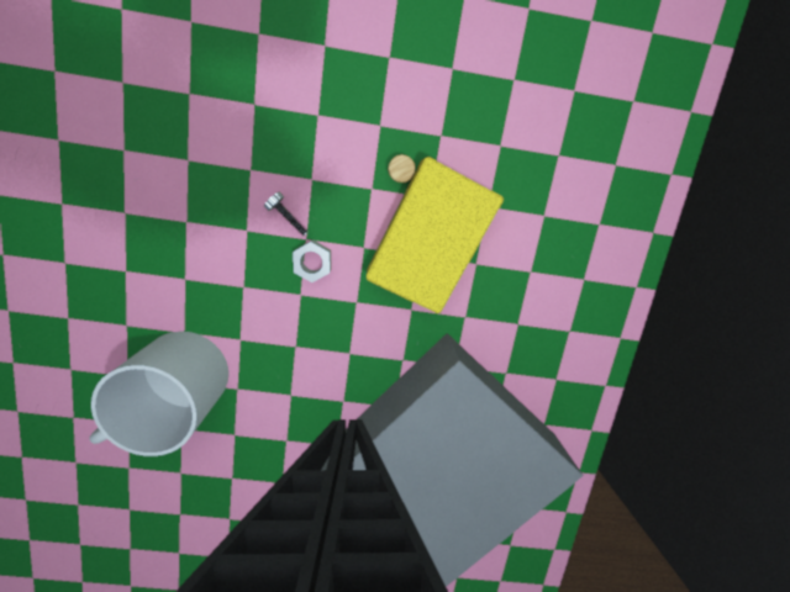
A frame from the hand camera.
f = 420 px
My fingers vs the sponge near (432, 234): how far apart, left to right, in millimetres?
48 millimetres to the right
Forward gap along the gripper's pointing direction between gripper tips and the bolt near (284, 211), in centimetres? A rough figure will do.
28 centimetres
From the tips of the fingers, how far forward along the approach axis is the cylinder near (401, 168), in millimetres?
275 millimetres
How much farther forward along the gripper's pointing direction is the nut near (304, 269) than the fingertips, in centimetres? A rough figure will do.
28 centimetres
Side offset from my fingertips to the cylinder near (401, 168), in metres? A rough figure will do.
0.02 metres to the right
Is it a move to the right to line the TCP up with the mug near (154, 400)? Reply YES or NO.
NO
